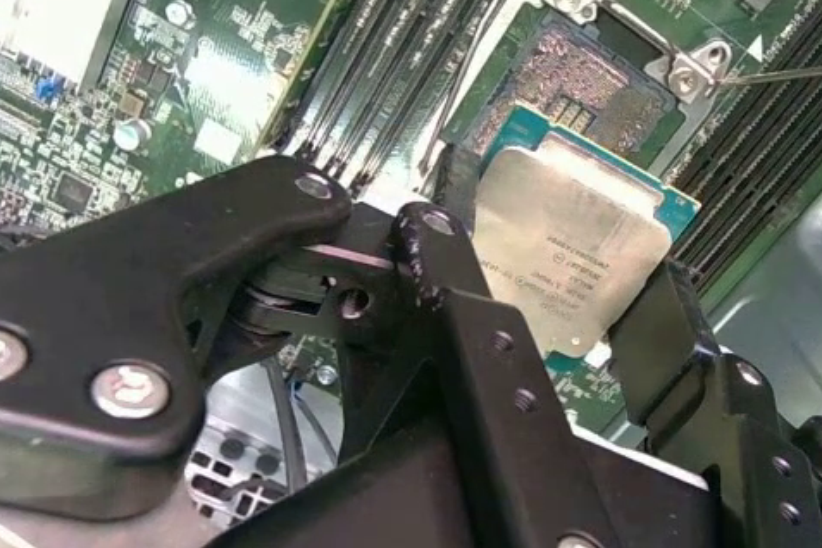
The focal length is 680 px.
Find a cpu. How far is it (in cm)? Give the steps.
Location: (571, 247)
Opposite edges: (475, 193), (641, 288)
Span in pixels = √((641 − 475)² + (288 − 193)²) = 191 px
Real span ≈ 4.1 cm
Depth = focal length × real span / span in pixels = 680 × 4.1 / 191 = 14.6 cm
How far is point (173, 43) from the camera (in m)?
0.218
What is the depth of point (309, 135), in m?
0.230
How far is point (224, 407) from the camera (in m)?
0.302
